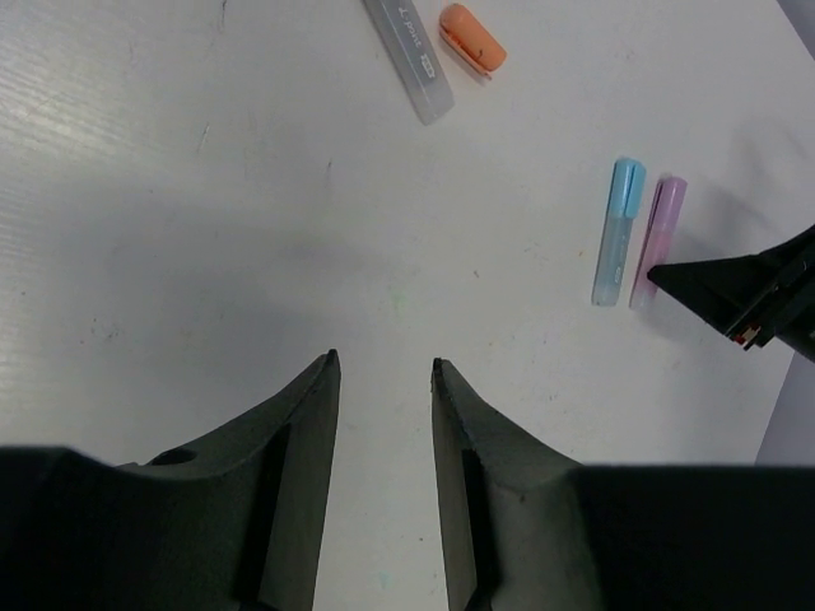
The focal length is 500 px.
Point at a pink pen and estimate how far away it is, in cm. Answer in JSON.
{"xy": [669, 196], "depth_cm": 42.0}
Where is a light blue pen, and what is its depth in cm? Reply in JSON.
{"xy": [629, 172], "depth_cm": 38.8}
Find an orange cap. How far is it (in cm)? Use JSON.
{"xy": [462, 32], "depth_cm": 27.6}
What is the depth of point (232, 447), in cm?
8.0
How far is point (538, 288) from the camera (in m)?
0.38
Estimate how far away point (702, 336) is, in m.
0.53
